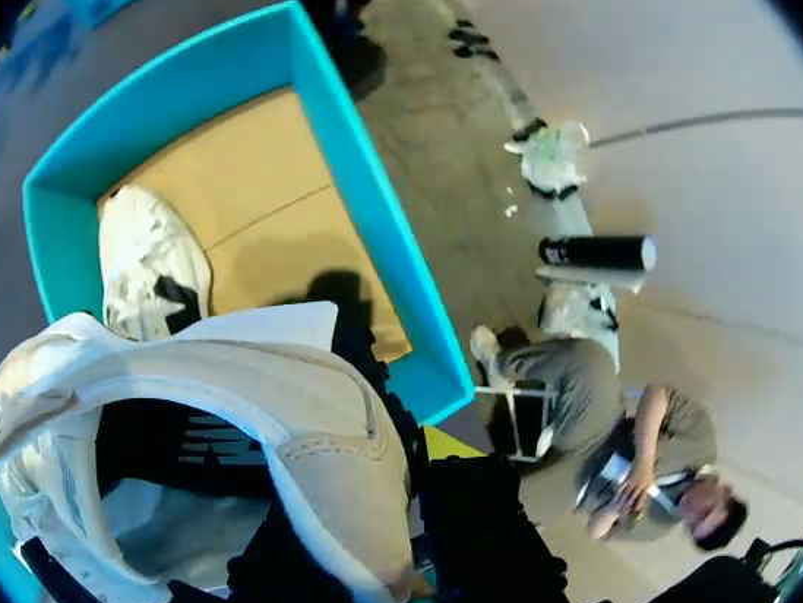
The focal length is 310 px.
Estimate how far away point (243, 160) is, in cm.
27.4
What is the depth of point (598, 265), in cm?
102.3
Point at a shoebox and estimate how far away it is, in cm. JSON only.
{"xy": [239, 125], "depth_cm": 26.3}
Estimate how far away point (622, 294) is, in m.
1.31
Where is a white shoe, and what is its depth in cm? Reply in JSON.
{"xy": [483, 341], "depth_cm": 126.2}
